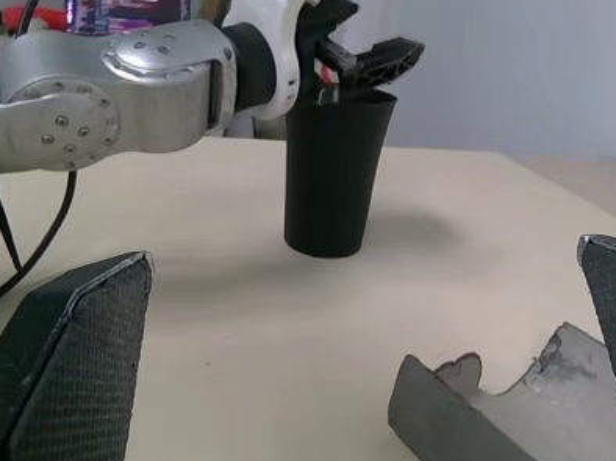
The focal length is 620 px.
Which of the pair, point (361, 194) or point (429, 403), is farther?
point (361, 194)

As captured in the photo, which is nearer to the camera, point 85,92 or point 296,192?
point 85,92

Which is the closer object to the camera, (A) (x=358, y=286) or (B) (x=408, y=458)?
(B) (x=408, y=458)

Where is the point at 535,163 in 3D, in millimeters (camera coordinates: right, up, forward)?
(290, 86, 785)

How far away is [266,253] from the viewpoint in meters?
0.440

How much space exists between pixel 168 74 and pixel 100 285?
230mm

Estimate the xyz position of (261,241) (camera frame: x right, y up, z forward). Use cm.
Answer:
(-3.4, -0.8, 46.0)

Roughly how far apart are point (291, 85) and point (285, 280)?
0.423 feet

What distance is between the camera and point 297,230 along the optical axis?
44.2 centimetres

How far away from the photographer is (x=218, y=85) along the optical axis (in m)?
0.313

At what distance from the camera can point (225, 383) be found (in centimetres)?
29.6

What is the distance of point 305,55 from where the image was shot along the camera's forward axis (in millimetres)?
357

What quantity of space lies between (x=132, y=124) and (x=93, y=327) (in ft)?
0.777

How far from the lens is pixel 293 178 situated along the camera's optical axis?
430mm

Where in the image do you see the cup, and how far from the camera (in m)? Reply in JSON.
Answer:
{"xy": [335, 174], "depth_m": 0.420}

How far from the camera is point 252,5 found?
1.082 feet

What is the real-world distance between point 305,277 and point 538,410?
0.554 feet

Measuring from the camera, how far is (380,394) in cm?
30.2
